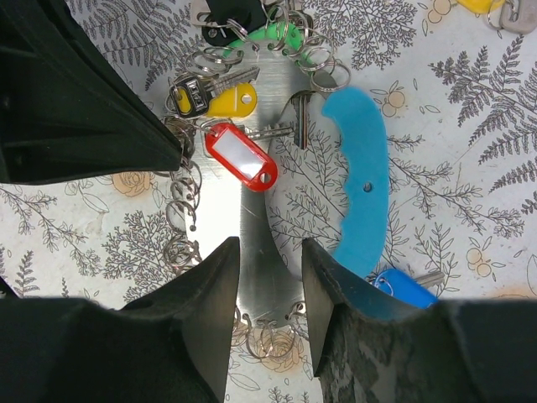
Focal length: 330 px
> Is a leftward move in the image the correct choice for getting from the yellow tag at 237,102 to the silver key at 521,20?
no
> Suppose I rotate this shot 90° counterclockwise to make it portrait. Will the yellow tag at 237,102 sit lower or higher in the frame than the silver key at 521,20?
lower
